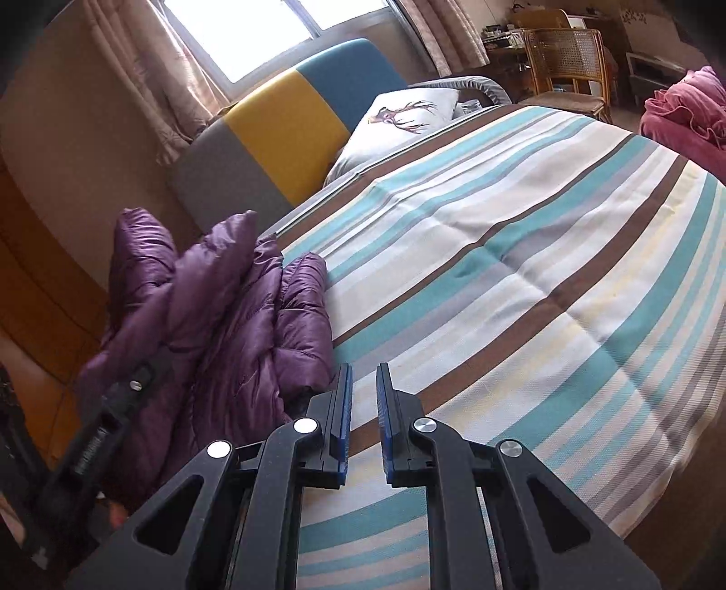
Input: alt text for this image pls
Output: Robot gripper above a bedroom bed
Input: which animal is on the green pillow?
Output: The pillow is white, not green, and shows an antlered deer head.
Input: Pick the nearer of pixel (507, 297) and pixel (284, 183).
Output: That would be pixel (507, 297).
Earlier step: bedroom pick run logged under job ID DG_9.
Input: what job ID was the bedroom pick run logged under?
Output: It was logged under job ID DG_9.
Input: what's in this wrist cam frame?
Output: A black two-finger gripper is over a striped bed with a puffy purple item on the left, cushions by a window, and a wooden chair in the background.
